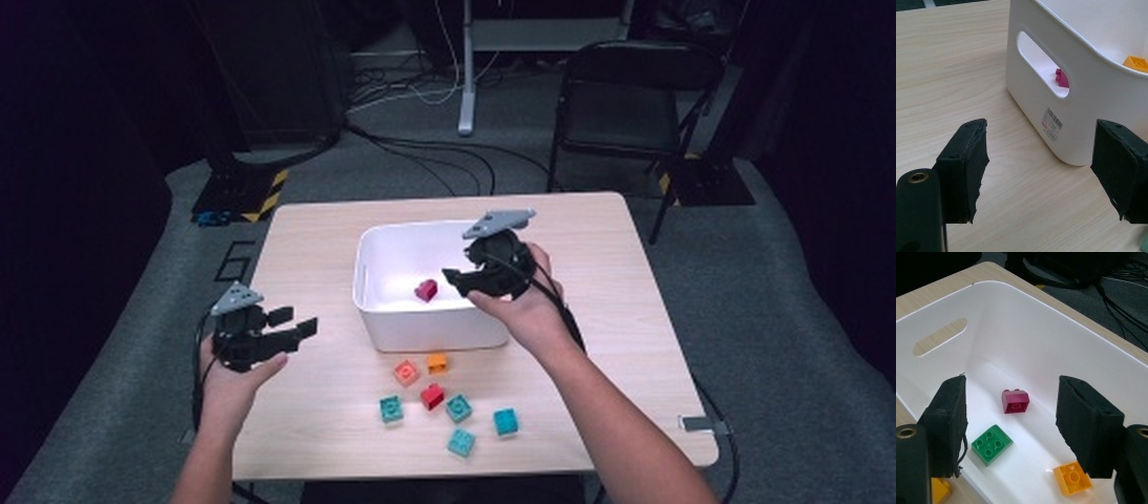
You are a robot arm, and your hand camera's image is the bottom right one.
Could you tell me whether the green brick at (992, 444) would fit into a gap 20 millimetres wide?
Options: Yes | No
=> No
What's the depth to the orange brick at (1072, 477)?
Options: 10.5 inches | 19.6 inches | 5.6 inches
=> 10.5 inches
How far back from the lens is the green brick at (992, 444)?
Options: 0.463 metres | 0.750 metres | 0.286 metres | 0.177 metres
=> 0.286 metres
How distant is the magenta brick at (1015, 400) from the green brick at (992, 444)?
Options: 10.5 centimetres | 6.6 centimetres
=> 6.6 centimetres
